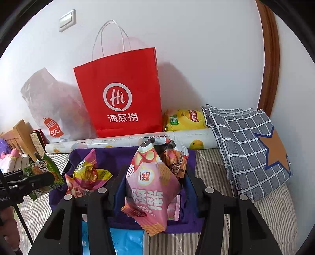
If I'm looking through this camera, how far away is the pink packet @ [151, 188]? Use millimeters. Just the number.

77

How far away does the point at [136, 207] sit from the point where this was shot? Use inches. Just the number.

3

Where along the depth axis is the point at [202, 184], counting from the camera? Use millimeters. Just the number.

82

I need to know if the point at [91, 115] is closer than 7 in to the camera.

no

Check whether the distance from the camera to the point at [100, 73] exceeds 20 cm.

yes

